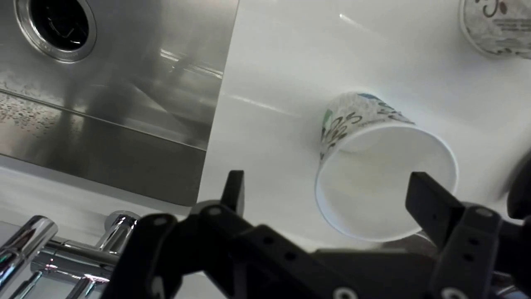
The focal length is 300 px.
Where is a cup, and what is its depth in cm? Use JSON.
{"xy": [376, 146], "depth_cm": 30.1}
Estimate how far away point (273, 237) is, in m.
0.09
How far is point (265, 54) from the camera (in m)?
0.27
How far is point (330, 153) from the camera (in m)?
0.18
